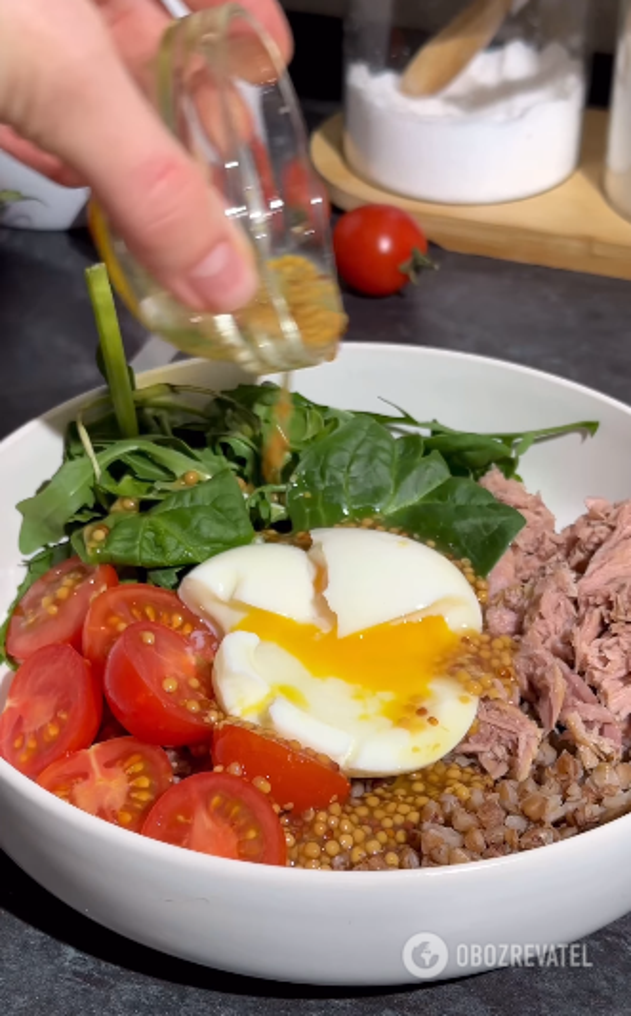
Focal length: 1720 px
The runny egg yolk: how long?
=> 4.4 cm.
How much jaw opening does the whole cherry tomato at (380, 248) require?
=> 2.8 cm.
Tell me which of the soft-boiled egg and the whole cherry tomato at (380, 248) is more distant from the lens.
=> The whole cherry tomato.
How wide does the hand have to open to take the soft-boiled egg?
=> 4.7 cm.
